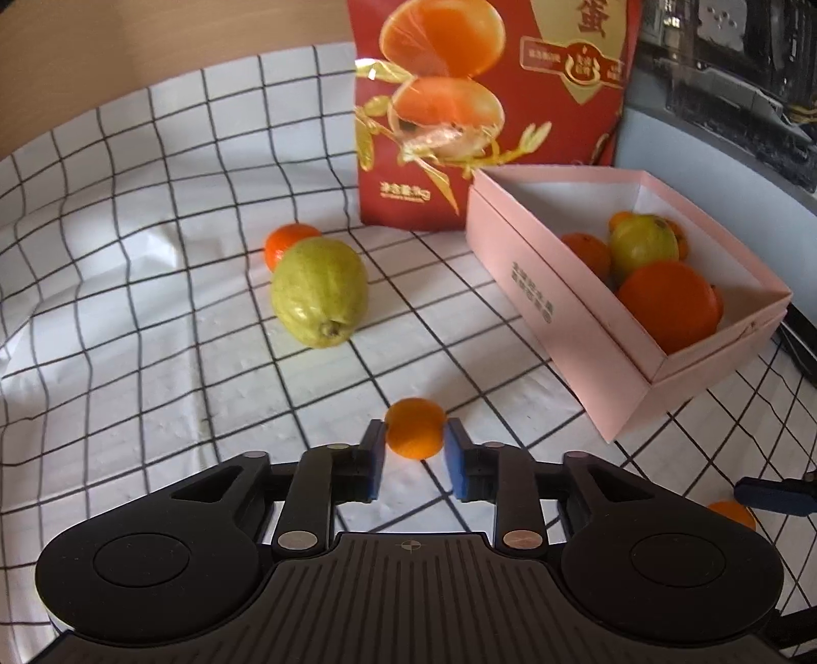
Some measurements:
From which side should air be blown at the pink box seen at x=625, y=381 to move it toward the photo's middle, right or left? right
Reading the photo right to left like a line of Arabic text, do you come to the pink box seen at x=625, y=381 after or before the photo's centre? before
